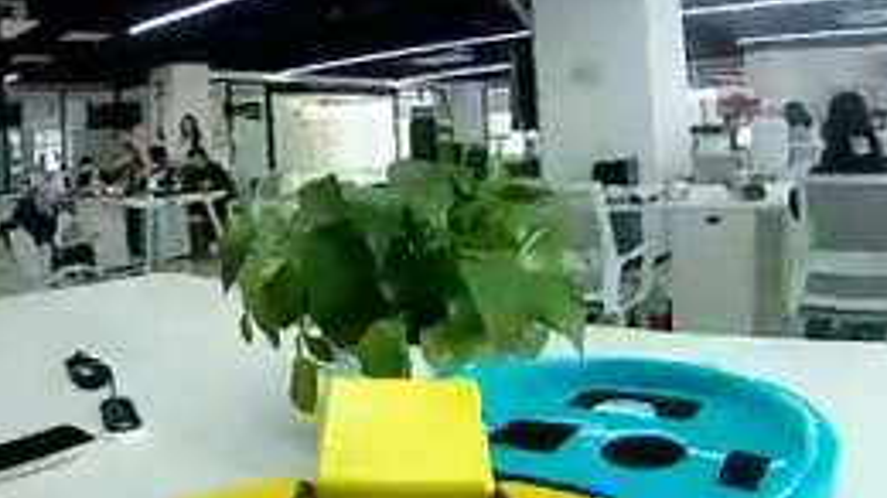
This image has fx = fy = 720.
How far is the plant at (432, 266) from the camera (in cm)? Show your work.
Actual span ≈ 30.6 cm
Opposite edges: (245, 312), (553, 237)
Apparent span = √((553 - 245)² + (312 - 237)²) = 317 px
Distance = focal length × actual span / apparent span = 720 × 30.6 / 317 = 69.5 cm
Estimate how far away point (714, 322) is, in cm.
296.2
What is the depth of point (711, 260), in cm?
294.9
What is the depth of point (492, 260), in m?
0.63
